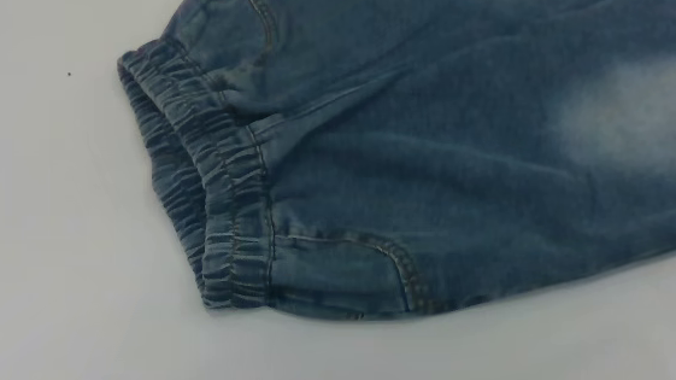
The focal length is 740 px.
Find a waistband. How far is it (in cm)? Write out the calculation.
Pixel: (209, 174)
Edge pixels: (155, 189), (260, 157)
Span in the image = √((260 - 155)² + (189 - 157)²) = 110 px
Actual span ≈ 7.8 cm
Depth = focal length · actual span / span in the image = 740 · 7.8 / 110 = 52.5 cm
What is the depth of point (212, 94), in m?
0.510
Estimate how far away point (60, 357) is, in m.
0.466
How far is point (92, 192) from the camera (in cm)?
52.5
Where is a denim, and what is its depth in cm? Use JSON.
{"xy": [382, 150], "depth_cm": 49.1}
